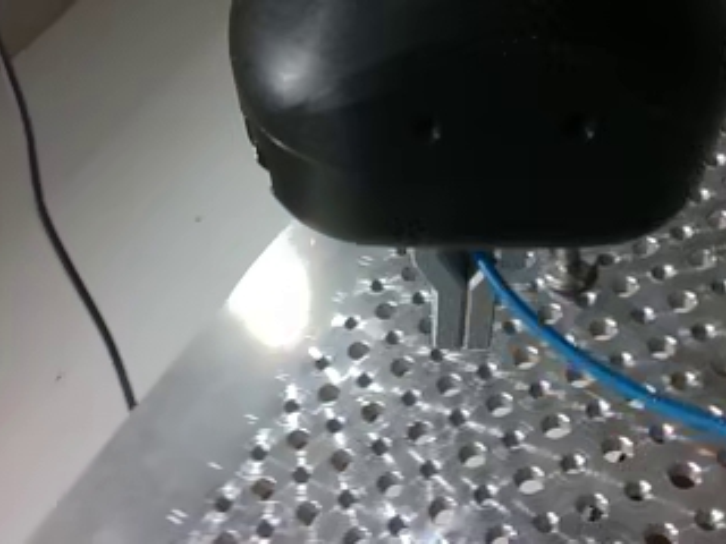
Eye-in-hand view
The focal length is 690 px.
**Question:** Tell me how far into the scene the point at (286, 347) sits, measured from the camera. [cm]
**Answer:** 27.3 cm

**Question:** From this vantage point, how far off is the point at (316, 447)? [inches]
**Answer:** 9.4 in

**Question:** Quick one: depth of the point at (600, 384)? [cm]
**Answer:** 22.1 cm

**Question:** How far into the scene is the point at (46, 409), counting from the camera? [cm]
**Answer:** 125.3 cm

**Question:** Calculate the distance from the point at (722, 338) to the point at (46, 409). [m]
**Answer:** 1.253 m

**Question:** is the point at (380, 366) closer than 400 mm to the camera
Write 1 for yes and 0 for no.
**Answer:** 1

